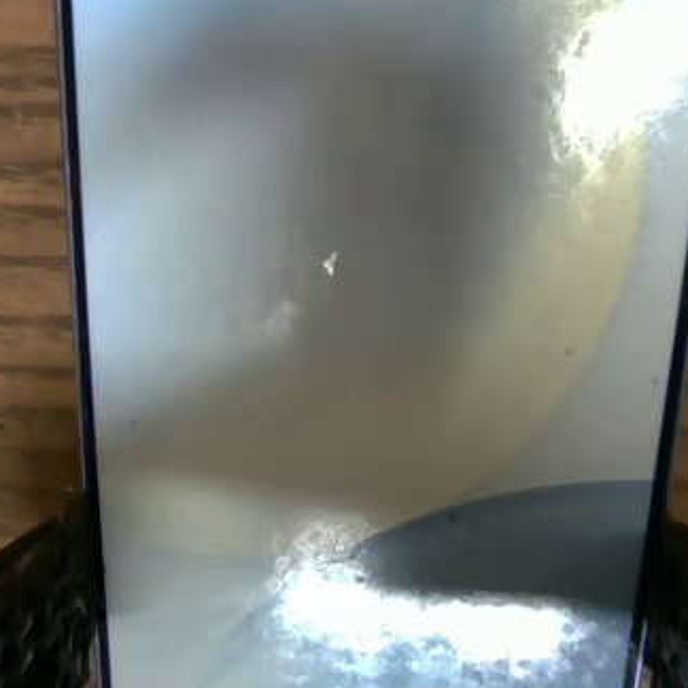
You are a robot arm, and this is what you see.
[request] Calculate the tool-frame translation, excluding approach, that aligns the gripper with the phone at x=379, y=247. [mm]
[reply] Aligning the claw with the phone at x=379, y=247 in the gripper's frame takes 1 mm to the right and 42 mm up.
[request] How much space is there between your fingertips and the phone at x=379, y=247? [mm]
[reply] The phone at x=379, y=247 is located 43 mm from the end effector's fingertips.
